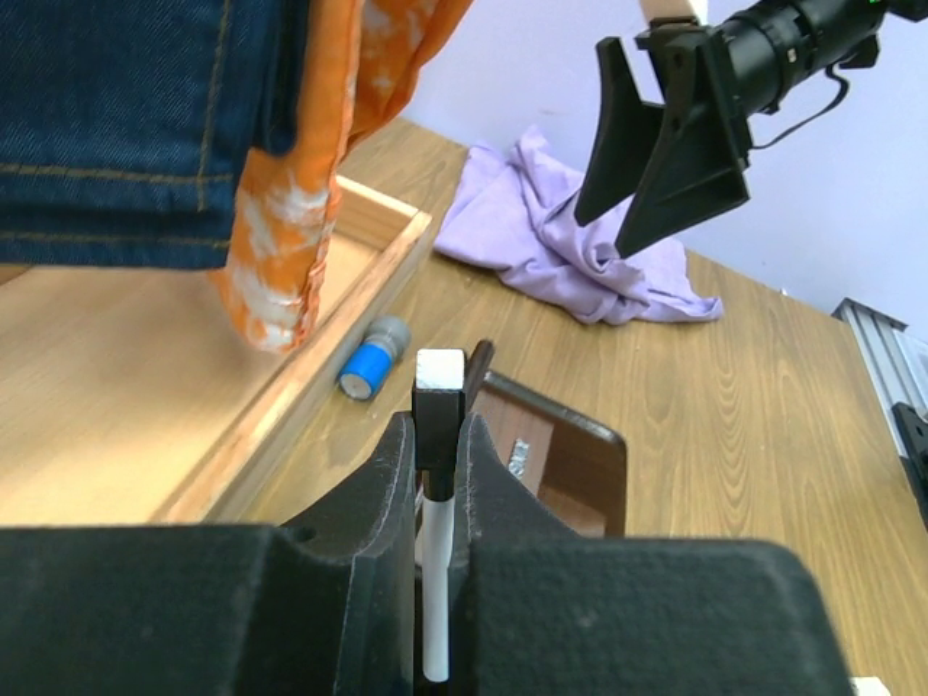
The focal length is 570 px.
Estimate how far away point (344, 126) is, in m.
0.238
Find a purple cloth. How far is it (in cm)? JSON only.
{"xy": [511, 225], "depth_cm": 61.4}
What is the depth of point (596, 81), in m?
0.722
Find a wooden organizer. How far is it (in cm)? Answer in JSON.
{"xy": [142, 413], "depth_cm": 33.4}
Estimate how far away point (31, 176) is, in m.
0.175
